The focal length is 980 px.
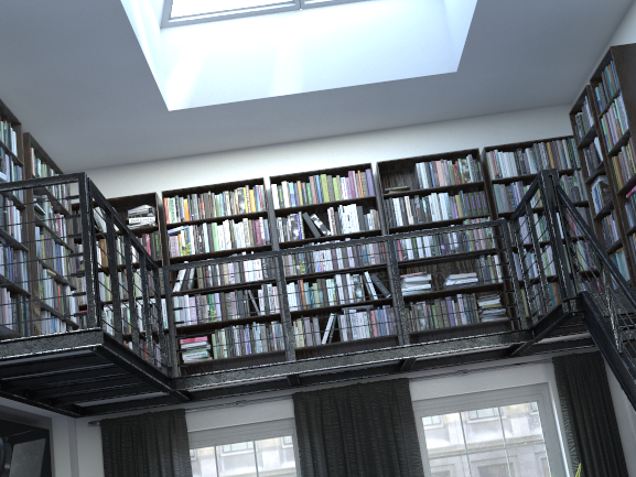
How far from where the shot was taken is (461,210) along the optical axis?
314 inches

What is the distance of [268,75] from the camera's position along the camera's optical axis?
7.48m

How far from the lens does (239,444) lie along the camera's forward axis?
26.1ft

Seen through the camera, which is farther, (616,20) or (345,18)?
(345,18)

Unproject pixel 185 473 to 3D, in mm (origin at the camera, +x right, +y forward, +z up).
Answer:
(-1035, 7661, -1835)

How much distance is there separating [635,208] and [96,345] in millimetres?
3705

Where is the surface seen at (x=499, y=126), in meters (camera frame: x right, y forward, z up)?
(1.57, 8.46, 0.97)

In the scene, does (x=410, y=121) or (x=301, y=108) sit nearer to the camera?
(x=301, y=108)

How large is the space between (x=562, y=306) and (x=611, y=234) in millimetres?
1350

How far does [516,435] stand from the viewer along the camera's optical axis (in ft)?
26.1

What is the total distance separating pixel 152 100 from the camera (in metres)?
7.20

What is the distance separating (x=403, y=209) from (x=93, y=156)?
2.63 meters

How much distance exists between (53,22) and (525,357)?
4.50 meters

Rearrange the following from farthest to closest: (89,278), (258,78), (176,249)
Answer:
(176,249)
(258,78)
(89,278)

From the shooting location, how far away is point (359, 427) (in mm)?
7748

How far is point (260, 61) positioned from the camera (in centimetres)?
751

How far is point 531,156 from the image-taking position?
8.09 meters

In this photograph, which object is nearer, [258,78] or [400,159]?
[258,78]

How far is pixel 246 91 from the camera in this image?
745cm

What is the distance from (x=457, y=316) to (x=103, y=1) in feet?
12.3

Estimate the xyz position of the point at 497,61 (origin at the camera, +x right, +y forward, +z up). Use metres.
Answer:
(1.36, 7.38, 1.34)

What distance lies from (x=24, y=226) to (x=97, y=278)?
4.43ft

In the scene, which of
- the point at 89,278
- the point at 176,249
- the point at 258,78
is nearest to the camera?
the point at 89,278
